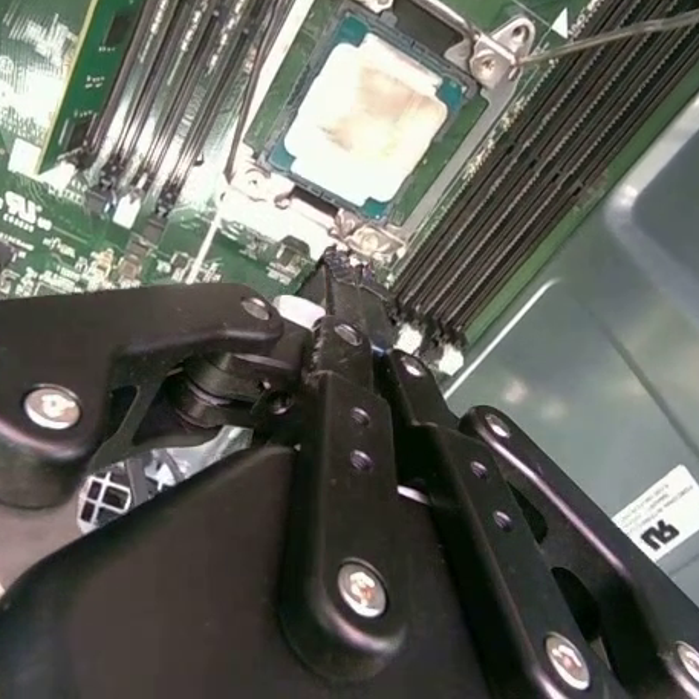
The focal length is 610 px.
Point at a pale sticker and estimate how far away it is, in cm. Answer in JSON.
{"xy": [673, 508], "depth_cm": 15.0}
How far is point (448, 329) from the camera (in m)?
0.244
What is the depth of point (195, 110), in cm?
20.0
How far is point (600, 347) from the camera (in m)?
0.194
